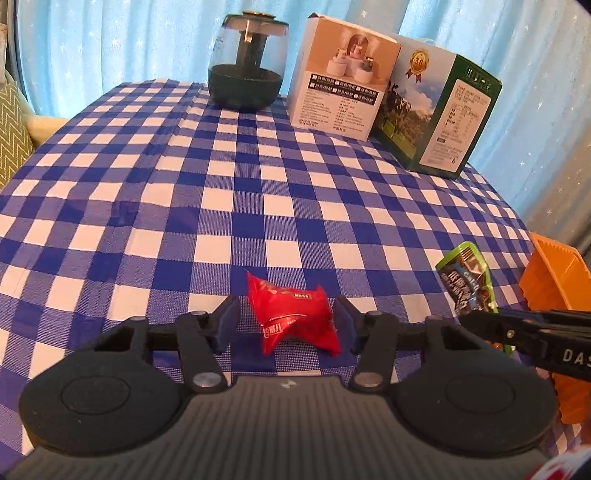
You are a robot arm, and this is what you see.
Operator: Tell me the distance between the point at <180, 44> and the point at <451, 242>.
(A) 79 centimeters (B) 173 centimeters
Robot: A
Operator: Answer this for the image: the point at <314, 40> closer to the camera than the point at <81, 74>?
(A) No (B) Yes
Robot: B
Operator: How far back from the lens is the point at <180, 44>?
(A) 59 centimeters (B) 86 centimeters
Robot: A
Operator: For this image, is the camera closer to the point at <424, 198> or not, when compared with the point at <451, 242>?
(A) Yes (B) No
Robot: B
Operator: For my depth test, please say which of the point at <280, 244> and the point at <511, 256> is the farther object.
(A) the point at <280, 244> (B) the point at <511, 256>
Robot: B
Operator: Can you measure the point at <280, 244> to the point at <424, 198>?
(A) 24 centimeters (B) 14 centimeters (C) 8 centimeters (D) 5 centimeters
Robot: A
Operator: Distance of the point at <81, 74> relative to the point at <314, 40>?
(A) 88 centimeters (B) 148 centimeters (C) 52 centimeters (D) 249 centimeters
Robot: A
